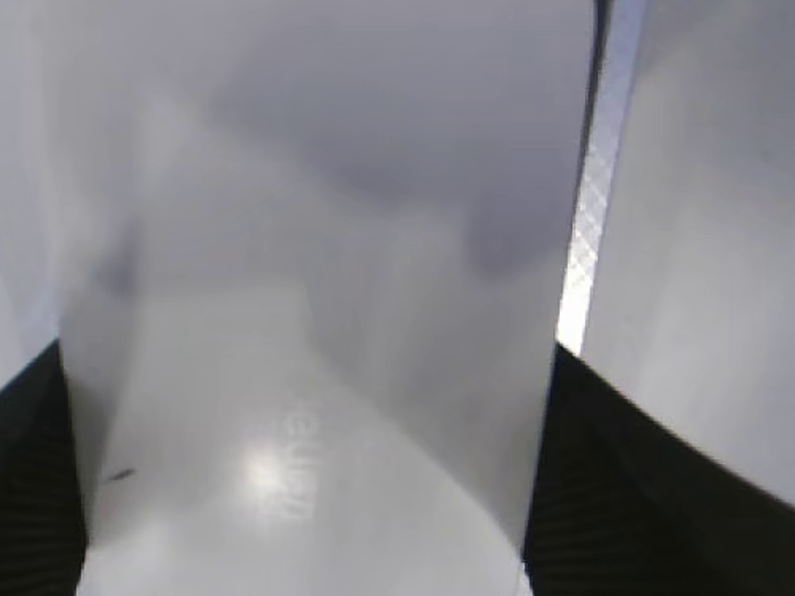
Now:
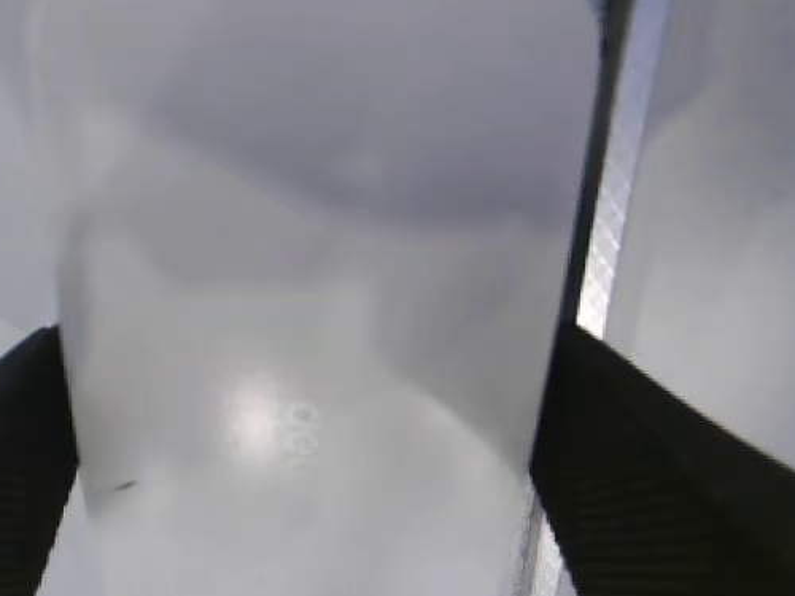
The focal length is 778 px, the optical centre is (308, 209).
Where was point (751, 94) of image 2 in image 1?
[739, 47]
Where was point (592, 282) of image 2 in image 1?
[579, 239]
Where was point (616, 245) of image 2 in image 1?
[603, 202]
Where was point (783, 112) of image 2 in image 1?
[770, 65]
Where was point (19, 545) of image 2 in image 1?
on the gripper
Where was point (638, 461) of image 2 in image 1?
on the gripper
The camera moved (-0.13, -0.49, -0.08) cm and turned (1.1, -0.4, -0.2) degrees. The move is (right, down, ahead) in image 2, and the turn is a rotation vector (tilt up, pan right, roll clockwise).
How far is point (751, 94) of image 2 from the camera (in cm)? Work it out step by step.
Same point in image 1: (739, 47)
Lens distortion: small
With the camera's turn undone = (739, 47) rotated by (-1.1, 0.4, 0.2) degrees = (745, 63)
Parallax in y = 63 − 94 = -31 px
Pixels from centre = 63 − 209 = -146 px
Depth = (focal length × move down − pixels from centre × move ahead) / parallax = (778 × (-0.49) − (-146) × (-0.08)) / (-31) = (-381.22 − 11.68) / (-31) = -392.9 / (-31) = 12.7 cm
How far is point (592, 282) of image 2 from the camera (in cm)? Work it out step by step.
Same point in image 1: (579, 239)
Lens distortion: small
With the camera's turn undone = (579, 239) rotated by (-1.1, 0.4, 0.2) degrees = (585, 255)
Parallax in y = 255 − 282 = -27 px
Pixels from centre = 255 − 209 = 46 px
Depth = (focal length × move down − pixels from centre × move ahead) / parallax = (778 × (-0.49) − 46 × (-0.08)) / (-27) = (-381.22 − (-3.68)) / (-27) = -377.54 / (-27) = 14.0 cm
